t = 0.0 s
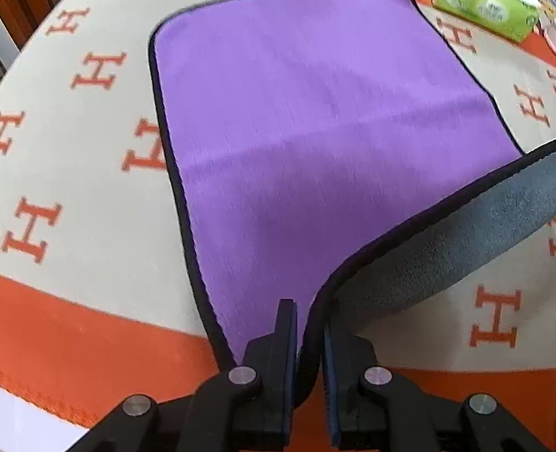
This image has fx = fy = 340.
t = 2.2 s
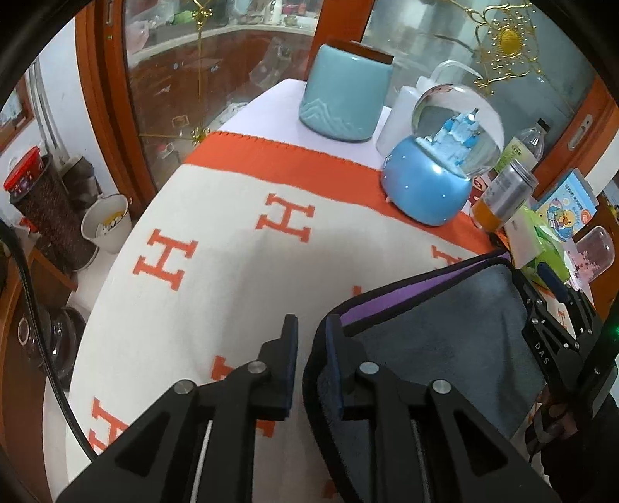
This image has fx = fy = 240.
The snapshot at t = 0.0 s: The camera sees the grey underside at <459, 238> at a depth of 5.5 inches.
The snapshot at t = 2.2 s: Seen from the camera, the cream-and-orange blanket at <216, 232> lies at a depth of 7.2 inches.
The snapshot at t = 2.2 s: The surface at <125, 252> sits 6.1 inches from the camera.
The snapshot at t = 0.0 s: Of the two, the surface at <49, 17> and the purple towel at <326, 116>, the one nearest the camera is the purple towel at <326, 116>.
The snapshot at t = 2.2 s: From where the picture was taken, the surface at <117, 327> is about 5.0 inches away.
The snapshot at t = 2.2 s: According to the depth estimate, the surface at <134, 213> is 36.2 inches from the camera.
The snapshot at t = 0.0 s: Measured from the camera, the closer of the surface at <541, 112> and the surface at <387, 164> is the surface at <387, 164>.
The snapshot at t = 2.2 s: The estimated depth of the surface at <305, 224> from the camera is 8.0 inches.
